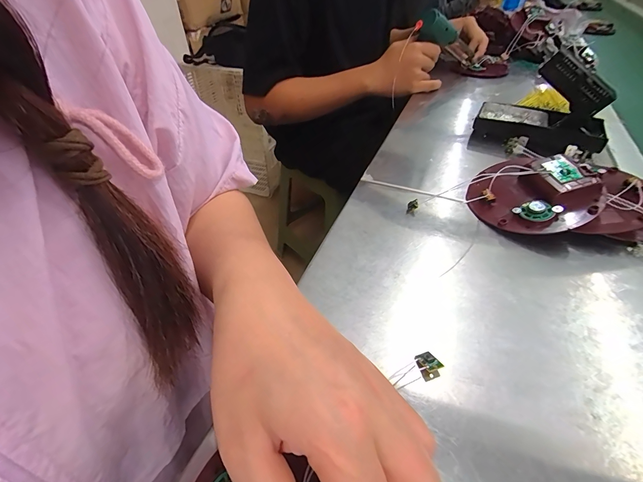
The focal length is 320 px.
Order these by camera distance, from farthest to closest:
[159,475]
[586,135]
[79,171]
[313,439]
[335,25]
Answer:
[335,25]
[586,135]
[159,475]
[79,171]
[313,439]

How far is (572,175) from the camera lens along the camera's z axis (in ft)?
1.07

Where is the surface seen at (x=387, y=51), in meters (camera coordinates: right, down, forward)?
(0.126, -0.363, 0.618)

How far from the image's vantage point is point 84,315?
0.16 meters

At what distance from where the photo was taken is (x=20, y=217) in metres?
0.14

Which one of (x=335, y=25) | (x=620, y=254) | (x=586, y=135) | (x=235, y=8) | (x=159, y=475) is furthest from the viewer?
(x=235, y=8)

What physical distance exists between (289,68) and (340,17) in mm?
184

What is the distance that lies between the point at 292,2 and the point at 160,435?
2.253 ft

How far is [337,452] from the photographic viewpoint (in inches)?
4.61

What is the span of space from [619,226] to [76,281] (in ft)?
1.42

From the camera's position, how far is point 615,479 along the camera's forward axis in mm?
1016

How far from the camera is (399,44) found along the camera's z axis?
1.975 ft

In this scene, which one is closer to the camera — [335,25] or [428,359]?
[428,359]

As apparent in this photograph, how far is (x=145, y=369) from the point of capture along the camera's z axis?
0.602ft

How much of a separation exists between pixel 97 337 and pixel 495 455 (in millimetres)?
1544

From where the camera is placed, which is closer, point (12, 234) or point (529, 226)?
point (12, 234)

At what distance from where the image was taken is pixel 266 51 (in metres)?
0.67

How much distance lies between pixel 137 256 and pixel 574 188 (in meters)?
0.38

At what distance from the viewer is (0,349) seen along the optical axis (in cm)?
13.0

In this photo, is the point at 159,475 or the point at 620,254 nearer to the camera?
the point at 159,475

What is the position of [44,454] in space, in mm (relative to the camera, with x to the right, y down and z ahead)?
(-120, 93, 140)

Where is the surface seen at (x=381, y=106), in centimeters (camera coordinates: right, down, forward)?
(14.0, -31.2, 75.0)

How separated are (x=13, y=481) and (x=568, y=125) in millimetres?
610
